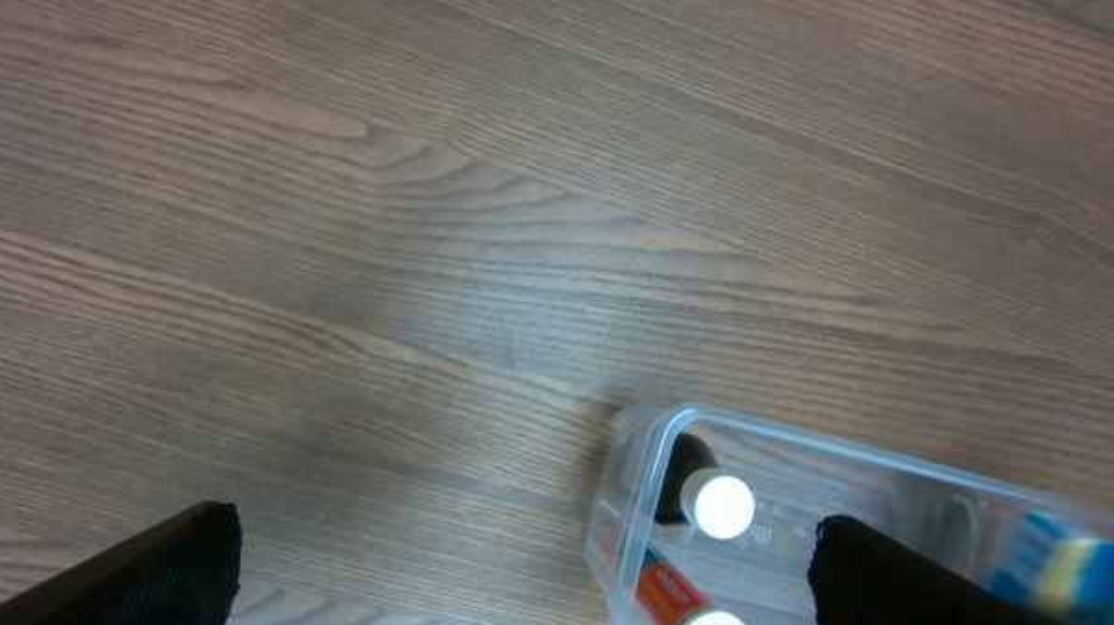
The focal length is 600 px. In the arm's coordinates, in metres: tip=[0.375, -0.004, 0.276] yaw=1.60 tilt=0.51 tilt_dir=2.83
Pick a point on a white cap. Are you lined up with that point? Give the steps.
White cap: pixel (717, 498)
Where the gripper would land: (437, 390)
Error right in the image ≈ 0.125 m
Error up in the image ≈ -0.042 m
Image right, in the arm's axes = (cos(yaw), sin(yaw)) = (cos(1.60), sin(1.60)) = (-0.029, 1.000)
Image up, in the arm's axes = (-sin(yaw), cos(yaw)) = (-1.000, -0.029)
Move = error right * image right + error up * image up = 0.125 * (-0.029, 1.000) + (-0.042) * (-1.000, -0.029) = (0.038, 0.126) m
New position = tip + move = (0.375, -0.004) + (0.038, 0.126) = (0.413, 0.122) m
Length of the move = sqrt(0.038^2 + 0.126^2) = 0.132 m
Lined up (within 0.02 m)? 0.132 >= 0.02, so no
